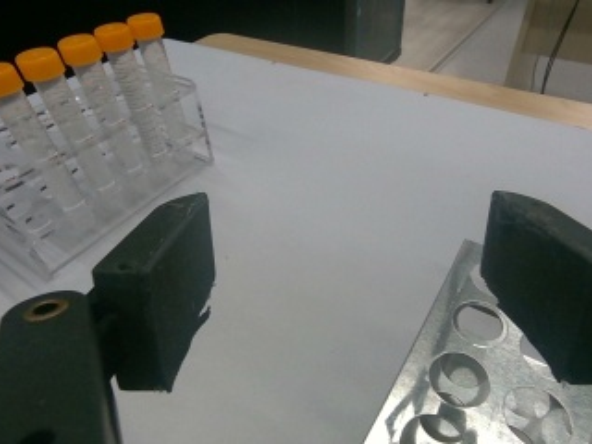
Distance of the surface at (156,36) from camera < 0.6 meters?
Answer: Yes
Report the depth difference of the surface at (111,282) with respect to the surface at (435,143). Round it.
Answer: -0.28 meters
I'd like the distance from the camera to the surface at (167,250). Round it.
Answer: 0.08 meters
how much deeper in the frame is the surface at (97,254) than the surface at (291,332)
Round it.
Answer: 0.06 meters
